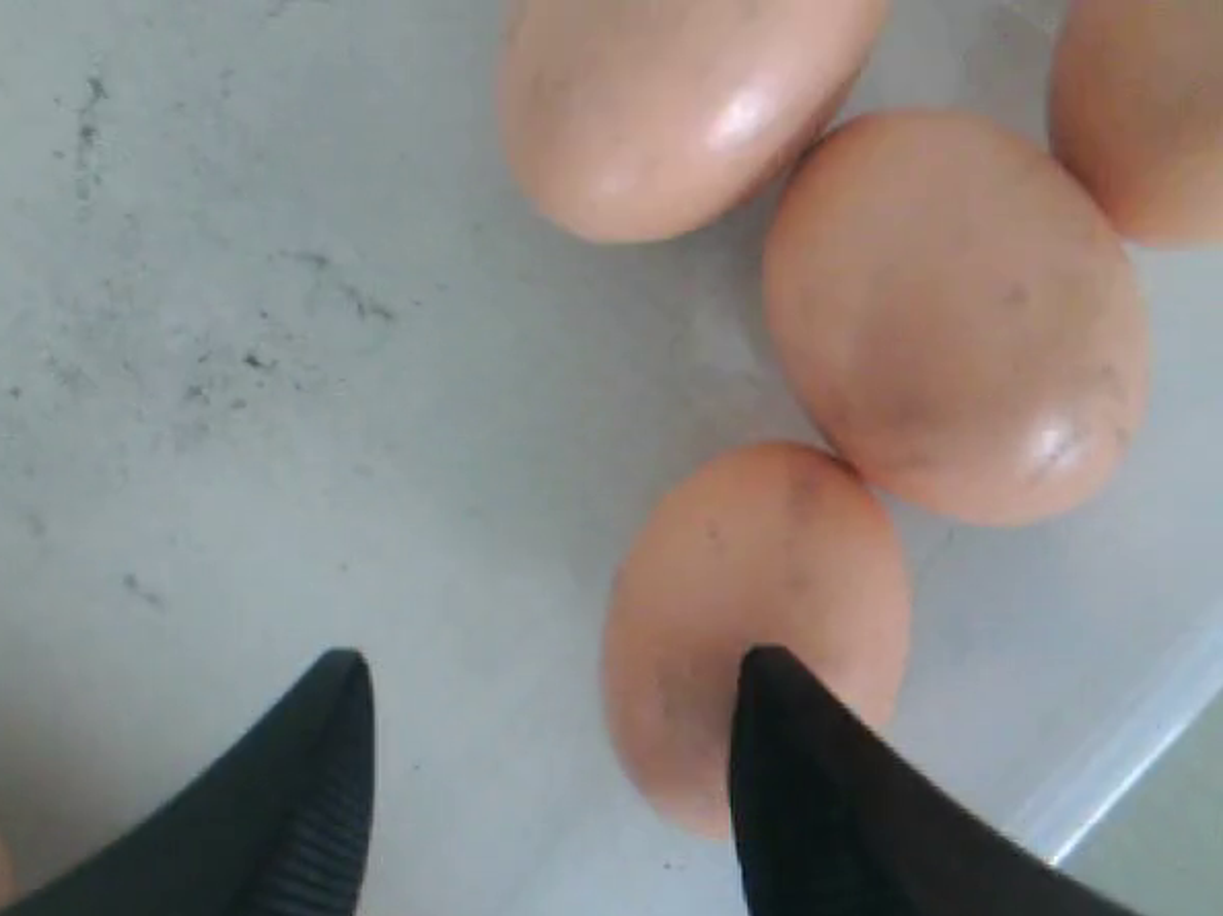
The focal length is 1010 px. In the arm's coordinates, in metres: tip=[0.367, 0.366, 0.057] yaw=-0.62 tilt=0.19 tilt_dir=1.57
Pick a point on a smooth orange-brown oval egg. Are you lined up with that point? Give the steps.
Smooth orange-brown oval egg: pixel (649, 114)
Spot straight below the gripper: (587, 576)
Error right in the picture ≈ 0.008 m
Error up in the picture ≈ 0.071 m
Picture right, in the arm's axes = (cos(yaw), sin(yaw)) = (cos(-0.62), sin(-0.62)) = (0.814, -0.581)
Picture up, in the arm's axes = (-sin(yaw), cos(yaw)) = (0.581, 0.814)
Move = error right × picture right + error up × picture up = 0.008 × (0.814, -0.581) + 0.071 × (0.581, 0.814) = (0.048, 0.053) m
Target = tip + move = (0.367, 0.366) + (0.048, 0.053) = (0.415, 0.419) m
Length of the move = √(0.048² + 0.053²) = 0.072 m
Lined up (within 0.02 m)? 0.072 ≥ 0.02, so no
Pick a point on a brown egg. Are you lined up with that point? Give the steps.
Brown egg: pixel (956, 307)
Spot straight below the gripper: (587, 576)
Error right in the picture ≈ 0.044 m
Error up in the picture ≈ 0.050 m
Picture right, in the arm's axes = (cos(yaw), sin(yaw)) = (cos(-0.62), sin(-0.62)) = (0.814, -0.581)
Picture up, in the arm's axes = (-sin(yaw), cos(yaw)) = (0.581, 0.814)
Move = error right × picture right + error up × picture up = 0.044 × (0.814, -0.581) + 0.050 × (0.581, 0.814) = (0.065, 0.015) m
Target = tip + move = (0.367, 0.366) + (0.065, 0.015) = (0.432, 0.381) m
Length of the move = √(0.065² + 0.015²) = 0.067 m
Lined up (within 0.02 m)? 0.067 ≥ 0.02, so no
